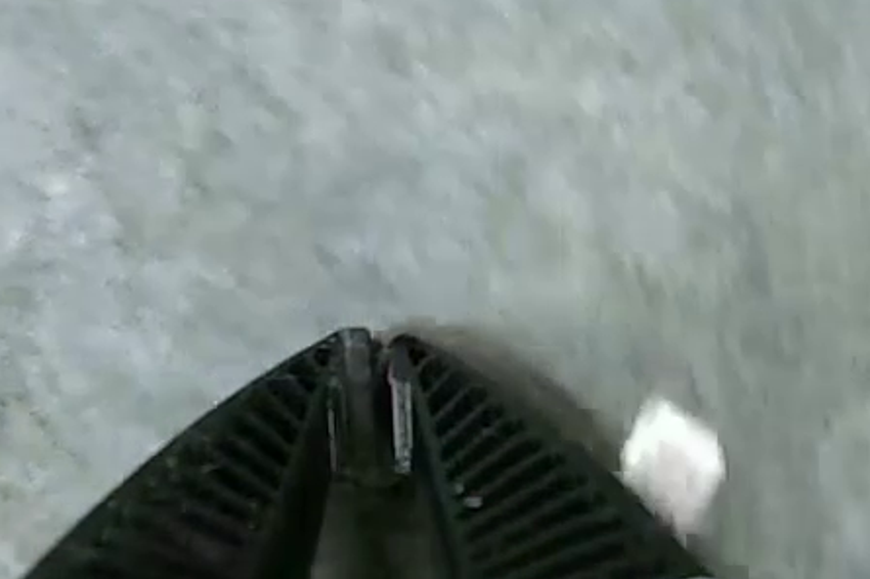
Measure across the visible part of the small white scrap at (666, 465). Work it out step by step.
True size ≈ 1.8 cm
Endpoints: (622, 445), (716, 489)
Apparent size = √((716 - 622)² + (489 - 445)²) = 104 px
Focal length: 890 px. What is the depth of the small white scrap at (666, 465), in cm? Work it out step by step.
Depth = focal length · true size / apparent size = 890 · 1.8 / 104 = 15.4 cm
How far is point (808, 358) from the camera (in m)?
0.154
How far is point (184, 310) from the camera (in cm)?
13.9
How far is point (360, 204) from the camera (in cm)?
14.5
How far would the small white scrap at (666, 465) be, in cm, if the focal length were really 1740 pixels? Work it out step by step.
Depth = focal length · true size / apparent size = 1740 · 1.8 / 104 = 30.1 cm
